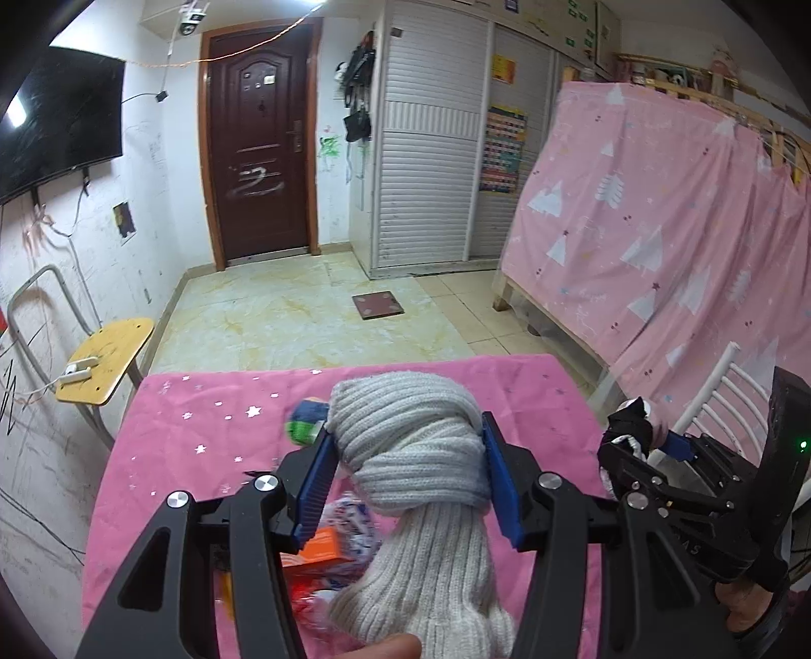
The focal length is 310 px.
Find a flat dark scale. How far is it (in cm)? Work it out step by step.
Position in the image: (378, 305)
Edge pixels: (356, 308), (397, 301)
Span in pixels = √((397 - 356)² + (308 - 301)²) = 42 px
Physical span ≈ 26.1 cm
Distance from the camera = focal length · physical span / span in pixels = 310 · 26.1 / 42 = 192.6 cm
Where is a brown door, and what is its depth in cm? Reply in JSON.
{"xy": [259, 147], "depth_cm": 181.4}
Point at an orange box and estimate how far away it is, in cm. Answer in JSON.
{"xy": [317, 550], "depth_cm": 16.8}
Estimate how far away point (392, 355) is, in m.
1.556
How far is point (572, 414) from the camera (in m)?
0.336
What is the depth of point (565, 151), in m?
1.240
